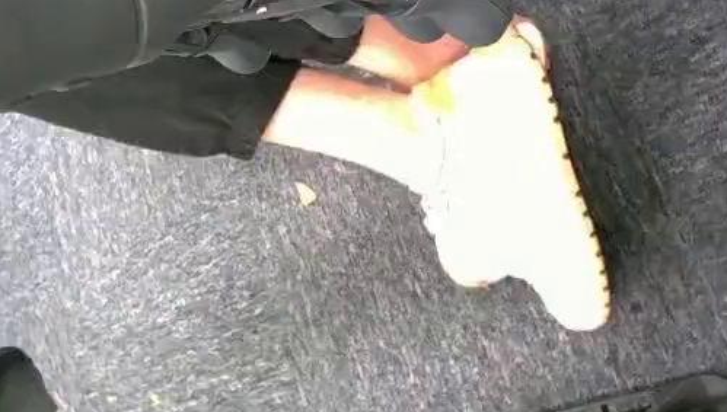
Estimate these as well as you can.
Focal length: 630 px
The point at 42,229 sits 115 centimeters from the camera.
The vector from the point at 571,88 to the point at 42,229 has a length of 99 centimeters.
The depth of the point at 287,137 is 50 centimeters.
